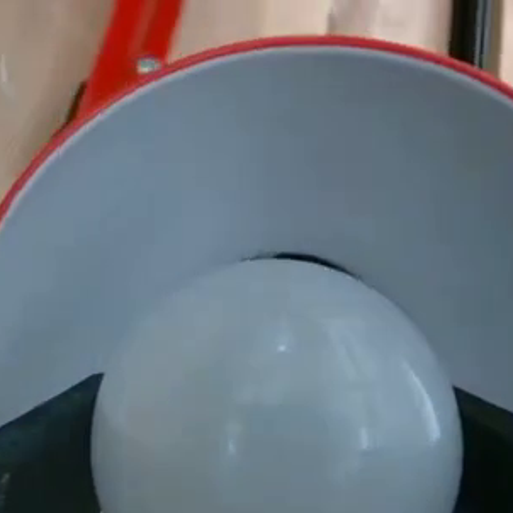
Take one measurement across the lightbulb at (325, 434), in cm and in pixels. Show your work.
Real size: about 5.5 cm
Edge pixels: (92, 434), (461, 434)
Size in the image = 461 - 92 = 369 px
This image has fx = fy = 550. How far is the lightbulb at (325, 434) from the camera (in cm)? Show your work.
Distance = focal length * real size / size in the image = 550 * 5.5 / 369 = 8.2 cm
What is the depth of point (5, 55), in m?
0.163
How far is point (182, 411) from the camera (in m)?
0.077
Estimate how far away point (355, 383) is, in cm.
7.5
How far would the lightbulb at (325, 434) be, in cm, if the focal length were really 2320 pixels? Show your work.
Distance = focal length * real size / size in the image = 2320 * 5.5 / 369 = 34.6 cm
